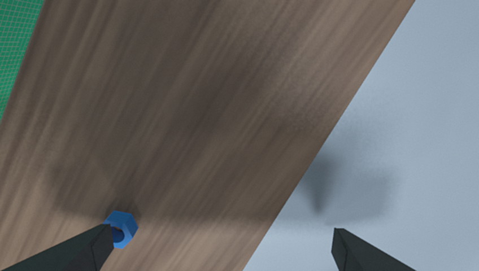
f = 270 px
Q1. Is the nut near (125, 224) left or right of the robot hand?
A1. Looks like left.

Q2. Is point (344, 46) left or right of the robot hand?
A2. Looks like right.

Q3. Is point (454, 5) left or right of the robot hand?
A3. Looks like right.

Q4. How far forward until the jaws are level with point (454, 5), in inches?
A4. It's 0.5 inches.

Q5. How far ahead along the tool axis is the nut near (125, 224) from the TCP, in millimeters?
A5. I'd say 6 millimeters.

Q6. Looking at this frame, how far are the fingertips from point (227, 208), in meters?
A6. approx 0.016 meters

